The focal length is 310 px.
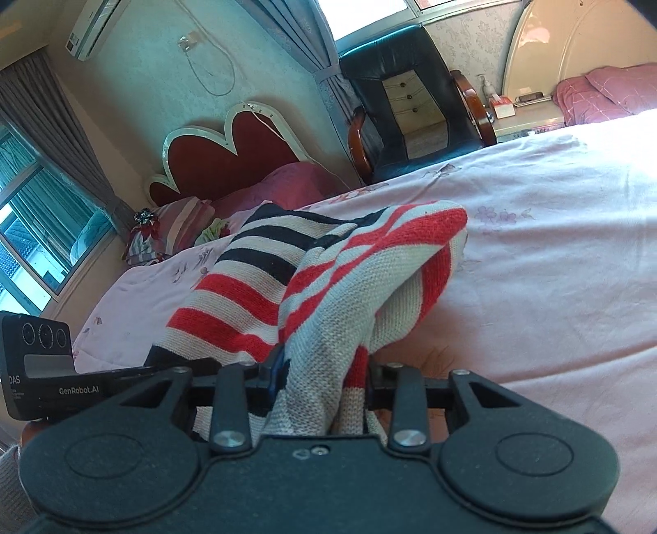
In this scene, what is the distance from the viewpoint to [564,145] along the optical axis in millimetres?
243

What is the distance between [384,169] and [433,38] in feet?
2.395

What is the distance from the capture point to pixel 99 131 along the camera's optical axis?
1.885 metres

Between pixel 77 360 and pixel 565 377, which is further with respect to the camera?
pixel 77 360

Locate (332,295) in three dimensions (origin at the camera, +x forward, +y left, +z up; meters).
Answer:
(0.107, -0.004, -0.005)

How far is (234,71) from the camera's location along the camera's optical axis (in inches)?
54.44

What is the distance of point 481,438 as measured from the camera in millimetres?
55

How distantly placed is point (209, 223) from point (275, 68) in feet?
3.349

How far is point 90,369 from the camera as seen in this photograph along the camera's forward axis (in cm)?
58.5

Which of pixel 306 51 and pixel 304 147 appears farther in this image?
pixel 304 147

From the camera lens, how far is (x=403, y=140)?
4.136 feet

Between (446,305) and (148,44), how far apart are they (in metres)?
2.197

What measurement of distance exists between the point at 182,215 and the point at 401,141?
1.323 metres

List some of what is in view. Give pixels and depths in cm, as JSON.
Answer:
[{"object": "sweater", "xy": [349, 279], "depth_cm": 10.7}, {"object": "black leather chair", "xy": [411, 107], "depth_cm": 118.6}, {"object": "pink sheet", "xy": [554, 255], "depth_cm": 18.7}, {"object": "red heart-shaped headboard", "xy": [230, 160], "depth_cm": 179.7}]

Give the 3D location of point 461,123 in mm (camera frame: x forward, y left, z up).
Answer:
(1100, -609, 676)

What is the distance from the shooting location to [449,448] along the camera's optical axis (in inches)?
2.14

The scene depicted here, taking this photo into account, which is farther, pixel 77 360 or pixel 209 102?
pixel 209 102

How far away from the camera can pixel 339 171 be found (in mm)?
1726
